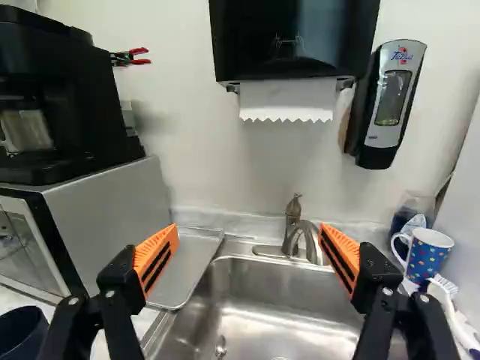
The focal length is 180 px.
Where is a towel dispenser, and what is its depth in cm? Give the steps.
Position in the image: (264, 39)
Edges: (213, 45), (371, 45)
Size in pixels = 371 - 213 = 158 px
True size ≈ 28.9 cm
Depth = focal length × true size / size in pixels = 180 × 28.9 / 158 = 32.9 cm
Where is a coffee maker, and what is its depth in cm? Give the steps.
Position in the image: (64, 133)
Edges: (72, 27), (72, 177)
Size in pixels = 177 - 27 = 150 px
True size ≈ 32.9 cm
Depth = focal length × true size / size in pixels = 180 × 32.9 / 150 = 39.5 cm
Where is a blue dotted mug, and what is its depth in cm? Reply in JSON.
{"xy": [430, 247], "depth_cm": 44.6}
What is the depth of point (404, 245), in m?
0.54
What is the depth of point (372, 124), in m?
0.45
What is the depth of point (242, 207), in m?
0.72
